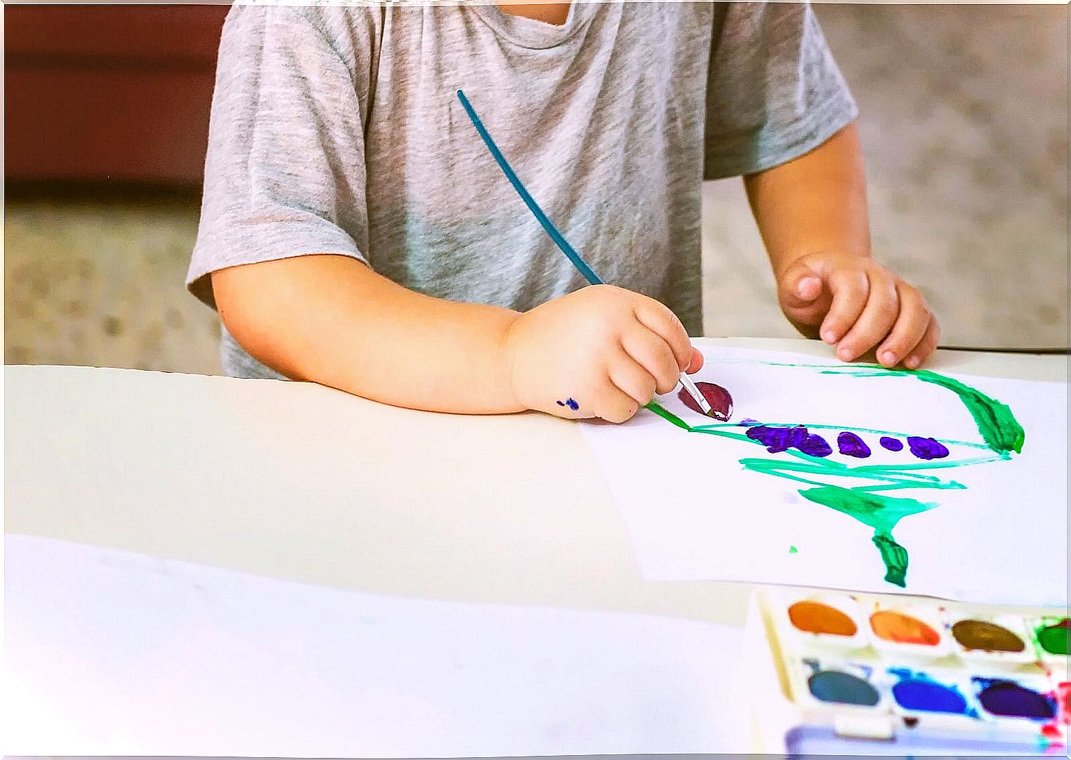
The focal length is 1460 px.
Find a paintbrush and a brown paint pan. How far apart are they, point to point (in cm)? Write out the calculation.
Paintbrush: at (554, 232), depth ~ 65.0 cm
Brown paint pan: at (991, 638), depth ~ 42.5 cm
Difference in the image plane ~ 18.9 cm
Depth difference = 65.0 - 42.5 = 22.5 cm
Distance = sqrt(difference in the image plane**2 + depth difference**2) = sqrt(18.9**2 + 22.5**2) = 29.4 cm
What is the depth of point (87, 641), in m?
0.43
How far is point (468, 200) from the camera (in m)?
0.70
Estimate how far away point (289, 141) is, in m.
0.62
